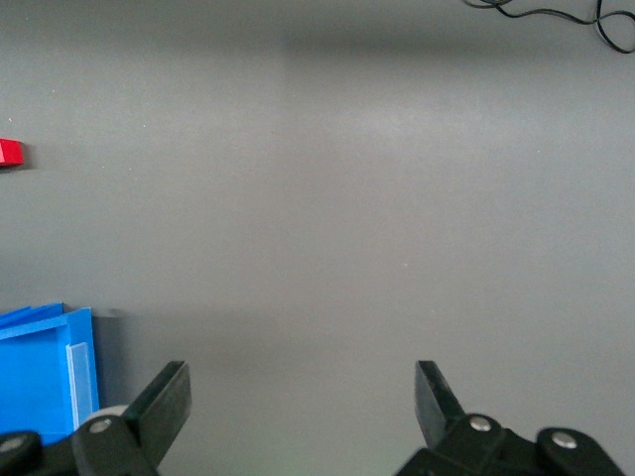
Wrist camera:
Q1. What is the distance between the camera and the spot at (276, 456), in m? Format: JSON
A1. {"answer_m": 0.644}

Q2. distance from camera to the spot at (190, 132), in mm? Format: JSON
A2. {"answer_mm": 583}

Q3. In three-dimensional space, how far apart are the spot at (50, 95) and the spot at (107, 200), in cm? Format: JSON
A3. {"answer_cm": 17.9}

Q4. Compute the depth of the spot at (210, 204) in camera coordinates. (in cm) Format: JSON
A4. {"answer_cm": 59.6}

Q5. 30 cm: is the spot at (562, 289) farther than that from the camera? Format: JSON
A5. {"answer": true}

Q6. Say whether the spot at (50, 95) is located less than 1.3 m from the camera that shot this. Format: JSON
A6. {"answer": true}

